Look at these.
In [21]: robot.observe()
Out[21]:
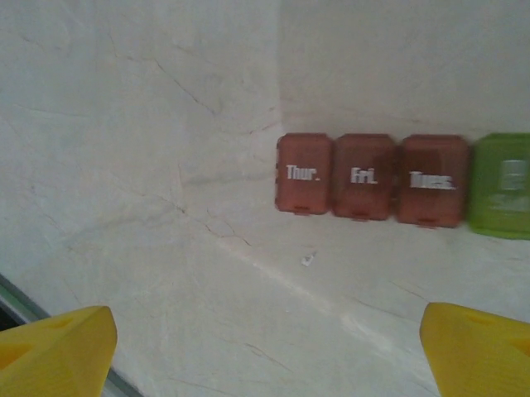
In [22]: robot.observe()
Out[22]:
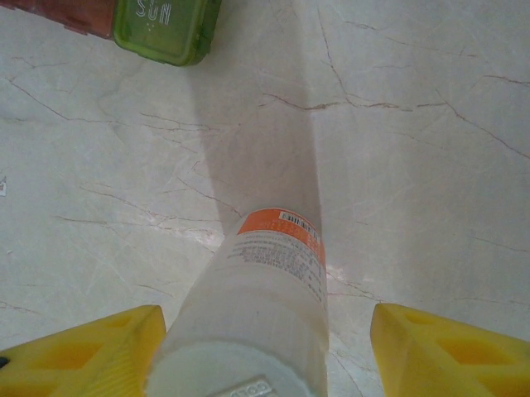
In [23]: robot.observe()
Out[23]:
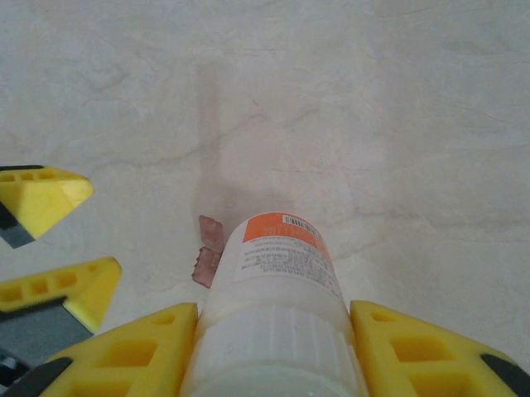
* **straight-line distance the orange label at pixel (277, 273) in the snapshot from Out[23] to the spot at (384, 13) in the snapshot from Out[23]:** 311 mm.
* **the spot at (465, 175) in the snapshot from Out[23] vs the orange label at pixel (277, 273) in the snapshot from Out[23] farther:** The spot at (465, 175) in the snapshot from Out[23].
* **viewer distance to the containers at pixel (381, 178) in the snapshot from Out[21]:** 147 mm.
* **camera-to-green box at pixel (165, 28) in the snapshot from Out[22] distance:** 104 mm.
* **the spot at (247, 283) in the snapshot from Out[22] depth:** 83 mm.
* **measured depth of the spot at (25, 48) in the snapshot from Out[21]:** 260 mm.
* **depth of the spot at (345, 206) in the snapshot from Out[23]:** 307 mm.
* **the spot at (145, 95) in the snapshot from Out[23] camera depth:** 406 mm.
